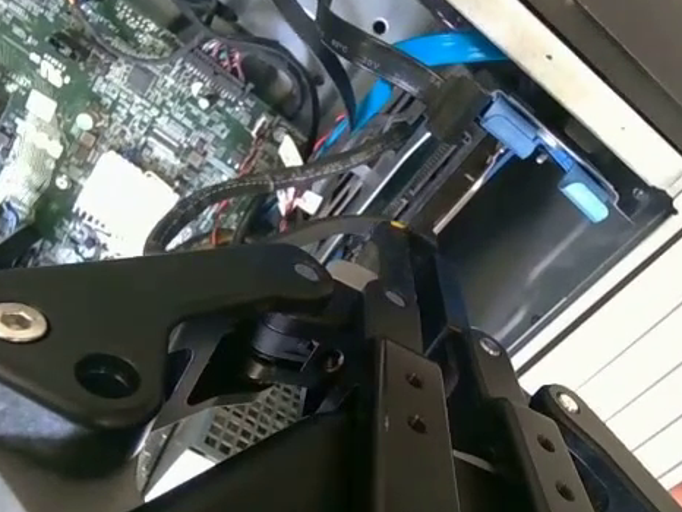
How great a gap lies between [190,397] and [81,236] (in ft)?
0.941

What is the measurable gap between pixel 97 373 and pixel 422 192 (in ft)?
0.419

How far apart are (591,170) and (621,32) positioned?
43 mm

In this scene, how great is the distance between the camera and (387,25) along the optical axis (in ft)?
0.695

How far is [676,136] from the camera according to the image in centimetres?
14.9

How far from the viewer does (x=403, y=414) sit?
0.271 feet

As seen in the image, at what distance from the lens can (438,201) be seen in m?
0.184

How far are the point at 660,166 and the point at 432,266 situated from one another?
0.227ft

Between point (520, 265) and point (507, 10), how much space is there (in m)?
0.111

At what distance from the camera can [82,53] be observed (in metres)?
0.310

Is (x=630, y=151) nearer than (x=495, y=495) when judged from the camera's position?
No

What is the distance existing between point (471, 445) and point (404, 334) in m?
0.024

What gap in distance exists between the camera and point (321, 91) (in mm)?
310

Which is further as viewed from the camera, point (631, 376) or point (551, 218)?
point (631, 376)

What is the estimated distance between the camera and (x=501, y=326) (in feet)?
0.688

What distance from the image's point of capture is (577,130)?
15.9 cm

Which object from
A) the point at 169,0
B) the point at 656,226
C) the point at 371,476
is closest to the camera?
the point at 371,476

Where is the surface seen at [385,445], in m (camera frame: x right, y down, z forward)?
(0.006, 0.025, 0.075)

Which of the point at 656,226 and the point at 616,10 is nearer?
the point at 616,10

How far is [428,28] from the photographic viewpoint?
20.9 centimetres

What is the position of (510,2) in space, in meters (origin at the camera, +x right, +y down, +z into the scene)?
(0.041, -0.061, 0.140)

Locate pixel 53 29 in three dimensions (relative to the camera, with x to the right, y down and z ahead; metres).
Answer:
(-0.143, -0.113, 0.307)

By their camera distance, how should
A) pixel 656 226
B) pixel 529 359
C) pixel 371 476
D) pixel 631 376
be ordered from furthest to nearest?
pixel 631 376
pixel 529 359
pixel 656 226
pixel 371 476
